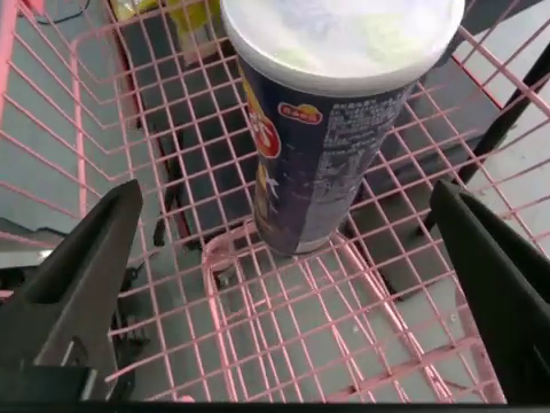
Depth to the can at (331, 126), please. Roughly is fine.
About 5 inches
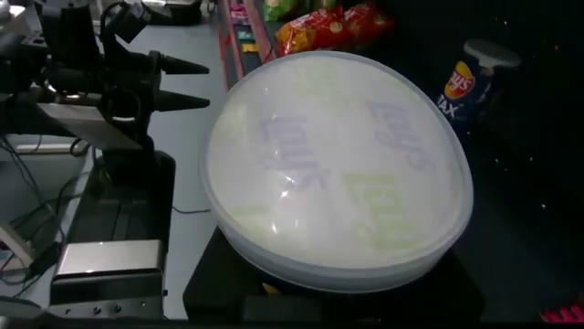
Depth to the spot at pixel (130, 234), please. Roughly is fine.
About 17 inches
